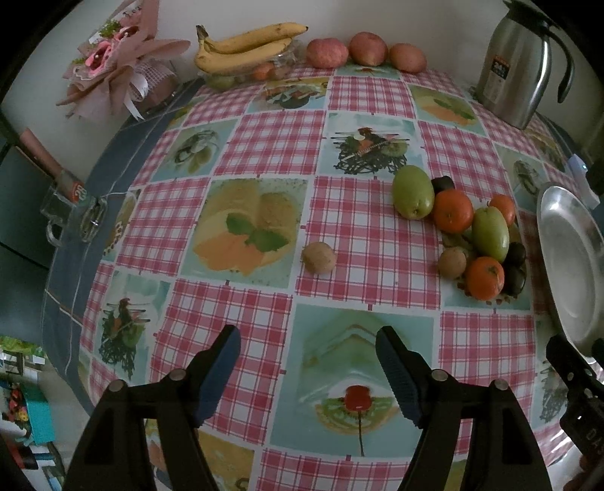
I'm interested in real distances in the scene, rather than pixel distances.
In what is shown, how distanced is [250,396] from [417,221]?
0.21 m

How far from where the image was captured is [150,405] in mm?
56

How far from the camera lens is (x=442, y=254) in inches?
6.51

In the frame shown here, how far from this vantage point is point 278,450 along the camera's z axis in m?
0.14

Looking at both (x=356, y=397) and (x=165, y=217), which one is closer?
(x=356, y=397)

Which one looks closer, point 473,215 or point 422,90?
point 473,215

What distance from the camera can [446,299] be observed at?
0.17 meters

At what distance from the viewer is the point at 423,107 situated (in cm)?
24.9

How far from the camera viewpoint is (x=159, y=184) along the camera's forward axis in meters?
0.26

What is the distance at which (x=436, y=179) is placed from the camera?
187 mm

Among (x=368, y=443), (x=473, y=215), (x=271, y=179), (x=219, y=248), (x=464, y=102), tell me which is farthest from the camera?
(x=464, y=102)

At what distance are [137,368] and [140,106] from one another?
1.796ft

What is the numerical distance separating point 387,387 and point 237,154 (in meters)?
0.29

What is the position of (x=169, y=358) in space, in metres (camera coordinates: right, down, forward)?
(-0.125, 0.085, 0.173)

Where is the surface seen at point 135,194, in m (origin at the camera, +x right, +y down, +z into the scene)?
(-0.253, -0.105, 0.264)

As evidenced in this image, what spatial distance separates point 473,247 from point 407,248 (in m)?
0.07

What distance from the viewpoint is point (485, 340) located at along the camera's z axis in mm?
149
